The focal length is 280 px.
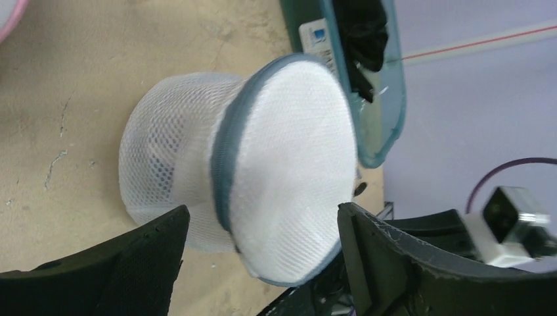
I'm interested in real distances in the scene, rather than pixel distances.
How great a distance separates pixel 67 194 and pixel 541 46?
75.0 cm

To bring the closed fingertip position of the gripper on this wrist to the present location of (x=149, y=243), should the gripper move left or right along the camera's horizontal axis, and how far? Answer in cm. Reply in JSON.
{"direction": "left", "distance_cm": 4.1}

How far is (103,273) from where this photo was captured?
0.077 m

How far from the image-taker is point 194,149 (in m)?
0.167

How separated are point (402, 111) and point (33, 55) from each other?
552 mm

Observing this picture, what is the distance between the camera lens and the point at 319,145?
0.204 metres

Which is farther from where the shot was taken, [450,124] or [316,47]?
[450,124]

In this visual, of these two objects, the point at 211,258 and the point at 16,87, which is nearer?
the point at 16,87

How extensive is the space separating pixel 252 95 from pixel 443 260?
0.378 ft

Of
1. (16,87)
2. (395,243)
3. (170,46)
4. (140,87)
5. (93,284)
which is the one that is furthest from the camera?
(170,46)

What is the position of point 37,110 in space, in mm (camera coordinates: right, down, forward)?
(-171, -35, 194)

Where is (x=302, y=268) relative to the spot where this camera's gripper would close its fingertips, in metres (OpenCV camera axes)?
(0.022, 0.051, 0.051)

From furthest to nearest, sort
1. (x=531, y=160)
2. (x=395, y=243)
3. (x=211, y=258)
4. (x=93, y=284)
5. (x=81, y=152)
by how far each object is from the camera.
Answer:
(x=531, y=160) → (x=211, y=258) → (x=81, y=152) → (x=395, y=243) → (x=93, y=284)

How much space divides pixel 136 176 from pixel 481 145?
666 mm

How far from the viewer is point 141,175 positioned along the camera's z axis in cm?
20.1

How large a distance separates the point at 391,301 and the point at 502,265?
227 millimetres

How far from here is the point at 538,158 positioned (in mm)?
546

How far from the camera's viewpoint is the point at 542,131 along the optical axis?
0.536m

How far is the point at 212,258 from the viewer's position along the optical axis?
31.4 cm

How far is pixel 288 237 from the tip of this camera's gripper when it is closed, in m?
0.045

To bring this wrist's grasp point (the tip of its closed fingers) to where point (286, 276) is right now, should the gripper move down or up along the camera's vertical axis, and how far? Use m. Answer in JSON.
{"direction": "down", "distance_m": 0.052}

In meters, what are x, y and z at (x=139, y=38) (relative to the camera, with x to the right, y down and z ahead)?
(-0.126, -0.107, 0.246)

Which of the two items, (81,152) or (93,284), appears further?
(81,152)

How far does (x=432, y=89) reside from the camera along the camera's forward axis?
25.20 inches

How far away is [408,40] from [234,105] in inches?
25.35

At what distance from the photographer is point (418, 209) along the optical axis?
703 mm

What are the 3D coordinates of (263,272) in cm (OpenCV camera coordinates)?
(-1.2, 6.9, 17.5)
